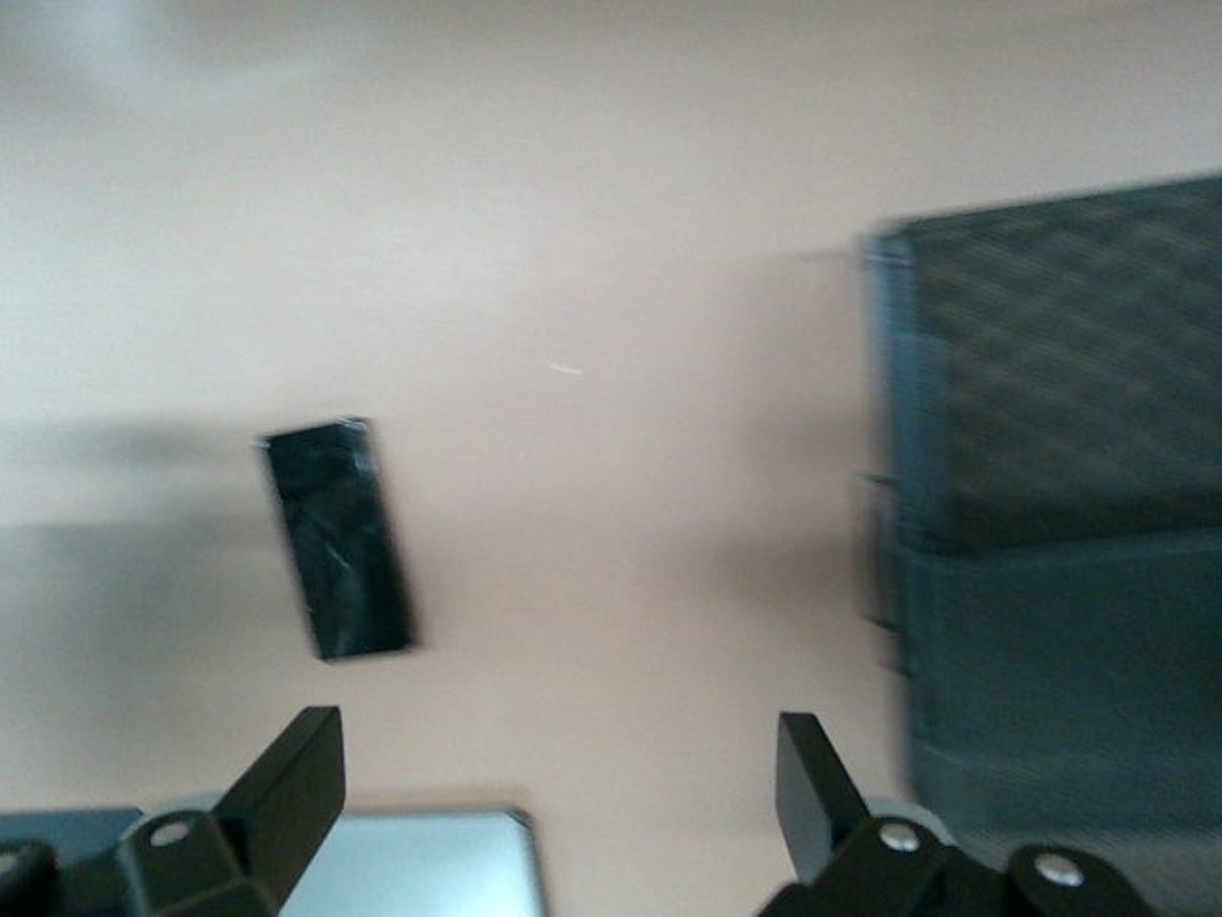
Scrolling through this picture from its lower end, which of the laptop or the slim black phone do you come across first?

the laptop

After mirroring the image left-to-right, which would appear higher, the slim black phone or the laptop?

the slim black phone

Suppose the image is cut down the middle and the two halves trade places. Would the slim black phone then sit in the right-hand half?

yes

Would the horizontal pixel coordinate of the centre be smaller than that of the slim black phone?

no

